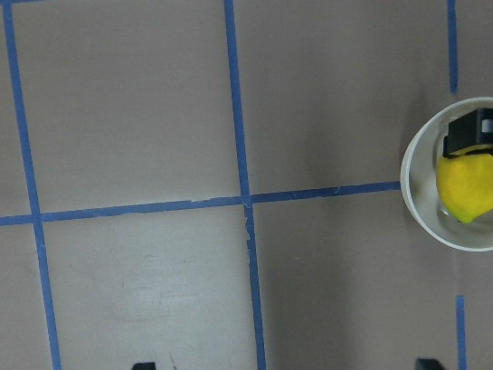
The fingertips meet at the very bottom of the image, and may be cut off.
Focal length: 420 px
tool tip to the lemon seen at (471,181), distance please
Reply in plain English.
I estimate 34.6 cm.

